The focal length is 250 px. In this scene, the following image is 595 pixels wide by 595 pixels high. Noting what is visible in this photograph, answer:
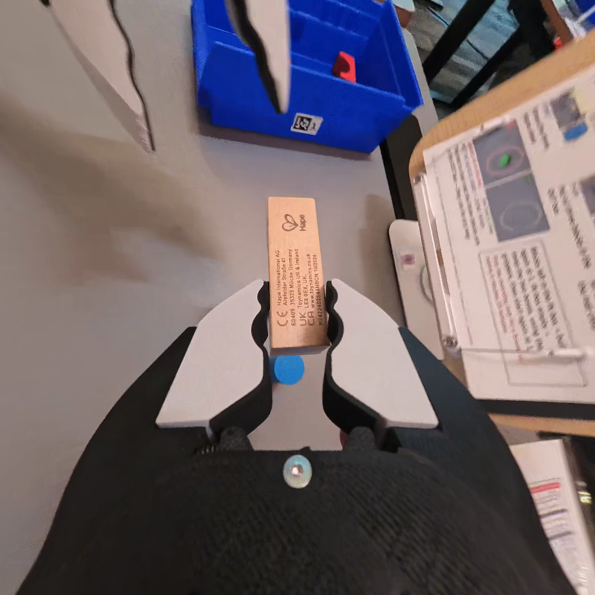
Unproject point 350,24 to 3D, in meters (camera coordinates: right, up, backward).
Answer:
(0.088, 0.448, -0.410)

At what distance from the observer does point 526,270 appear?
22.7 cm

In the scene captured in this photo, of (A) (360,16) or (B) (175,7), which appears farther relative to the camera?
(A) (360,16)

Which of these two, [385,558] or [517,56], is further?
[517,56]

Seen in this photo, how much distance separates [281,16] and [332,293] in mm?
147

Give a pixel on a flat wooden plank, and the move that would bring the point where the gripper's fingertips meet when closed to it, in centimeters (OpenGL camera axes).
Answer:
[293, 257], offset (-0.3, 1.4, 0.8)

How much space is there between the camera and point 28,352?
8.60 inches

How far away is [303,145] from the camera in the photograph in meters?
0.39

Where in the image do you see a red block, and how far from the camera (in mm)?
[346,66], 431 mm

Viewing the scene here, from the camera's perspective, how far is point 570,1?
1256 mm

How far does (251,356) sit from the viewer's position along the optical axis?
8.1 centimetres

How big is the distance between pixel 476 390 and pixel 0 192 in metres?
0.49

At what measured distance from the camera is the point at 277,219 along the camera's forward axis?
0.14 m

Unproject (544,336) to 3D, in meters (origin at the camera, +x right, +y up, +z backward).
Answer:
(0.210, -0.033, -0.213)

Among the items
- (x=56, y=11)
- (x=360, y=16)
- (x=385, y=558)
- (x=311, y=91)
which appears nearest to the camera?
(x=385, y=558)

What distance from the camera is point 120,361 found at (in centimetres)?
23.9

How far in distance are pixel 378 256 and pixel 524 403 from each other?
23.9 centimetres

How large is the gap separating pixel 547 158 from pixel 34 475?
519 mm

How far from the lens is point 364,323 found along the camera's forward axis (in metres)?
0.10

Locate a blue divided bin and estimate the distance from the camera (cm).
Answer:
(306,106), 33.0 cm
